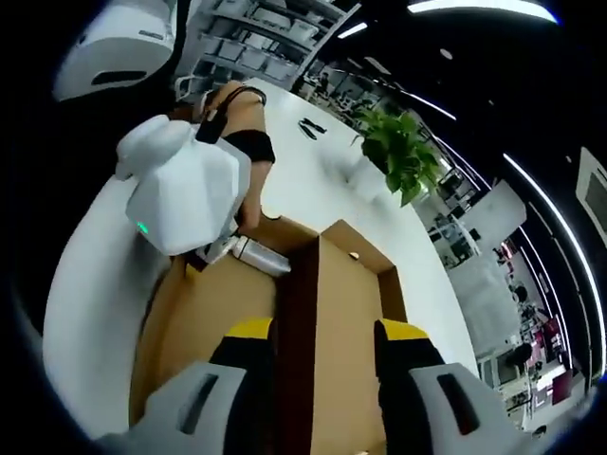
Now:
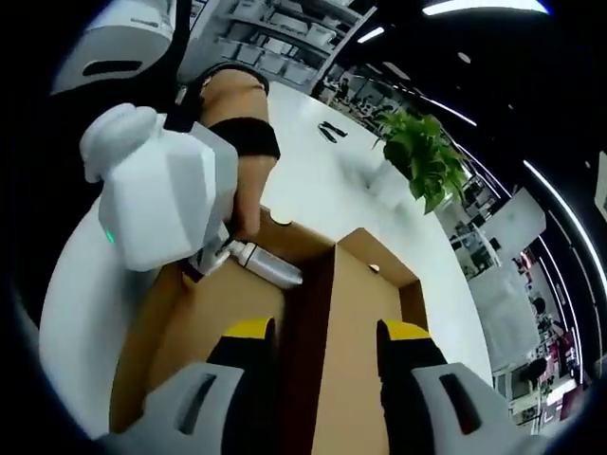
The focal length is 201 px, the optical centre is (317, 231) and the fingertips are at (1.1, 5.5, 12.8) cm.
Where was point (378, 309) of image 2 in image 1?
[361, 296]
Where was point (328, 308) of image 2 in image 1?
[316, 297]
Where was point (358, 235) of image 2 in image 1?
[339, 226]
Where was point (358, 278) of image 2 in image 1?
[340, 265]
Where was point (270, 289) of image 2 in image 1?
[262, 277]
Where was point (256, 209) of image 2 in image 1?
[257, 206]
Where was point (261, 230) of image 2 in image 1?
[259, 224]
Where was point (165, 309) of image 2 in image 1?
[170, 298]
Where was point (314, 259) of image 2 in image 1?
[300, 248]
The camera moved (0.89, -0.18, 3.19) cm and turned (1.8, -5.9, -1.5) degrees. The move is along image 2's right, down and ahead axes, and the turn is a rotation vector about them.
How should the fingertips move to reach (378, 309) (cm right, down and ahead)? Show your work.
In image 1: (361, 296)
Lens distortion: small
Corrected for the turn = (361, 296) rotated by (-1.8, 5.9, 1.5) degrees = (382, 306)
Shift in x = 382 - 378 = 4 px, too small to triangulate
Depth: about 23.9 cm
Right of the camera: about 8.1 cm
Down from the camera: about 10.2 cm
Offset = (right, down, depth) - fingertips = (8.1, 10.2, 23.9) - (1.1, 5.5, 12.8) = (7.0, 4.7, 11.1) cm
If I closed now, would that point be between the fingertips? no
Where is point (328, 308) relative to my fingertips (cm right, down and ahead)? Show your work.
In image 1: (316, 297)
Lens distortion: too large to triangulate
Depth: about 19.0 cm
Right of the camera: about 1.2 cm
Down from the camera: about 7.7 cm
Offset = (right, down, depth) - fingertips = (1.2, 7.7, 19.0) - (1.1, 5.5, 12.8) = (0.1, 2.2, 6.2) cm
If I closed now, would that point be between the fingertips? no
